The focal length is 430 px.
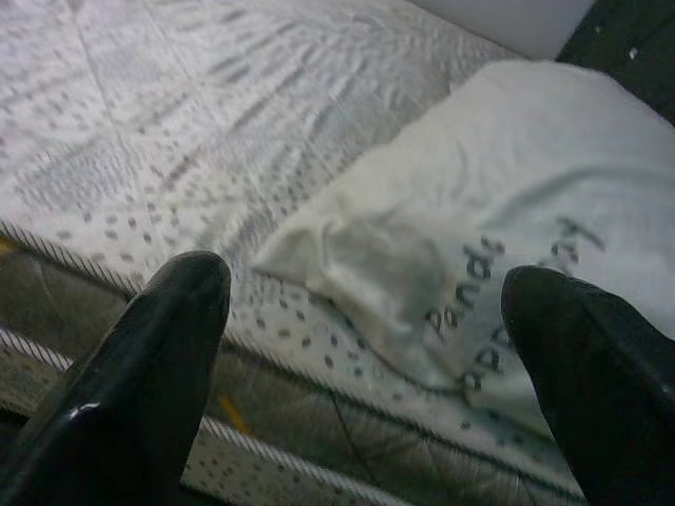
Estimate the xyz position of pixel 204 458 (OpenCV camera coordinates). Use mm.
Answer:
(-111, 164, 340)

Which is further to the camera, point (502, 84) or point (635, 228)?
point (502, 84)

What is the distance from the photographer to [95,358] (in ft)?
0.201

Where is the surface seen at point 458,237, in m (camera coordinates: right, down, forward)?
(0.072, -0.009, 0.273)

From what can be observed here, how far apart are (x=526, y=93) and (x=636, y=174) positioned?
0.460ft

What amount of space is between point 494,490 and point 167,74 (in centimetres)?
50.5

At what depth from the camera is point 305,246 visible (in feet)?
1.048

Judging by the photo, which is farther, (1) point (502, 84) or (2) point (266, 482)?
(1) point (502, 84)

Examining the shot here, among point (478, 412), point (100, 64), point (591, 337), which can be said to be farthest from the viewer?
point (100, 64)

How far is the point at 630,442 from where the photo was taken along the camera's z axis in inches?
2.46

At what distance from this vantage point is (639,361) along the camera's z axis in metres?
0.062

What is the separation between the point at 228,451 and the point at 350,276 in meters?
0.161

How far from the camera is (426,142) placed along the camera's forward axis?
33.5cm

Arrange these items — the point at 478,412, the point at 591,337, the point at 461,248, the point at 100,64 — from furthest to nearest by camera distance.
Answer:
1. the point at 100,64
2. the point at 478,412
3. the point at 461,248
4. the point at 591,337

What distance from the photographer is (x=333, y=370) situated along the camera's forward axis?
0.970 ft

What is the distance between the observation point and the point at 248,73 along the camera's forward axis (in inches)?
21.81

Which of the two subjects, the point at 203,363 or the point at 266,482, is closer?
the point at 203,363

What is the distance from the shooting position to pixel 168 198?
0.344m

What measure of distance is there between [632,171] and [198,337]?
0.354 meters

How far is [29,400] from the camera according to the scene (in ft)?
1.167

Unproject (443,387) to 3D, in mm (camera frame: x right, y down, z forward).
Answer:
(70, 97, 305)

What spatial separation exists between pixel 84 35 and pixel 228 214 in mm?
303
